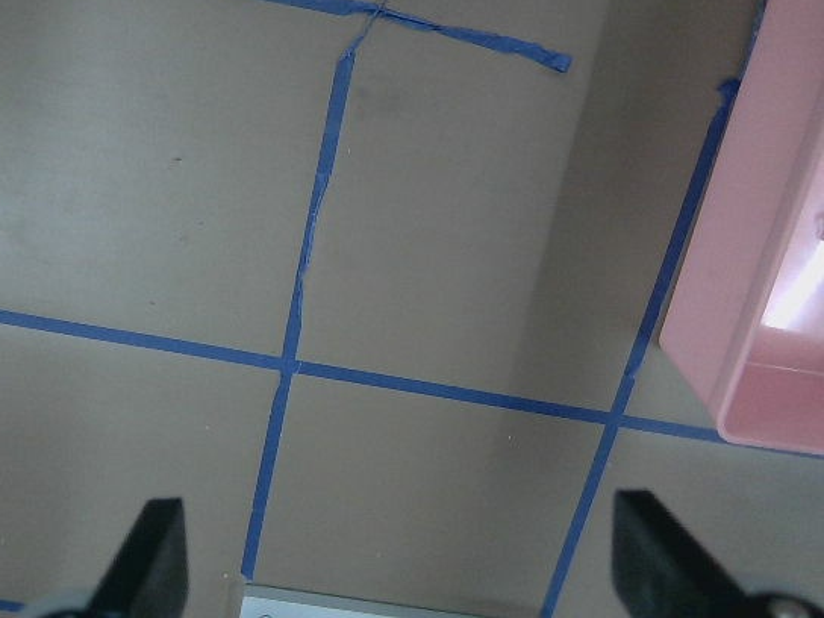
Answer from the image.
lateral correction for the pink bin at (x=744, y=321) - right
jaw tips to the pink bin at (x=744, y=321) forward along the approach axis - 0.22 meters
